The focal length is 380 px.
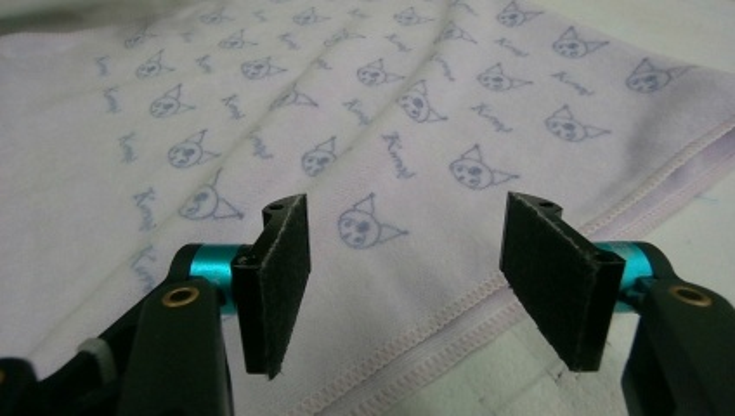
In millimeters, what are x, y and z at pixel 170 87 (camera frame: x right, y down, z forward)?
(-134, -83, 256)

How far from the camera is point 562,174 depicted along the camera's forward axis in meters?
0.179

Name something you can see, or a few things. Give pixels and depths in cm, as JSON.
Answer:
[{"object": "double-stitched hem", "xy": [482, 297], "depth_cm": 14.3}]

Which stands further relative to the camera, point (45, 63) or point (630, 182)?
point (45, 63)

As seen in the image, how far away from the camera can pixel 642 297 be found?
71 mm

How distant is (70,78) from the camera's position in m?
0.275

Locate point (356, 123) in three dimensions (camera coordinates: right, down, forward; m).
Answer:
(-0.005, -0.047, 0.209)

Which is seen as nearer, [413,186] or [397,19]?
[413,186]

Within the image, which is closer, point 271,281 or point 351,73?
point 271,281

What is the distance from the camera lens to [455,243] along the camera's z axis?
159 mm

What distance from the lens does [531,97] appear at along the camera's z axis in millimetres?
218

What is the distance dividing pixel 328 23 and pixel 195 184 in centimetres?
17.7

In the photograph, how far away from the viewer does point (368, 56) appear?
0.820 feet

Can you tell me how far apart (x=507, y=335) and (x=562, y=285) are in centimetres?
6.4

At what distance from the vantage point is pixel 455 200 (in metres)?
0.174

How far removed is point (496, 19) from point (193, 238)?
0.244 m

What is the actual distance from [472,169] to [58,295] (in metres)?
0.193

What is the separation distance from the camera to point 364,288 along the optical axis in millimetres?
148
